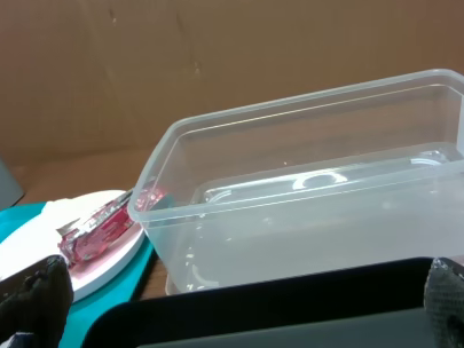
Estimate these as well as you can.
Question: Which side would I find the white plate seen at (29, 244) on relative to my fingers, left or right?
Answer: left

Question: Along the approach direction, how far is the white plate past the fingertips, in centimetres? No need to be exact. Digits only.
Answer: 28

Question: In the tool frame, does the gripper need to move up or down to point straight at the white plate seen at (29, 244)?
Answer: down

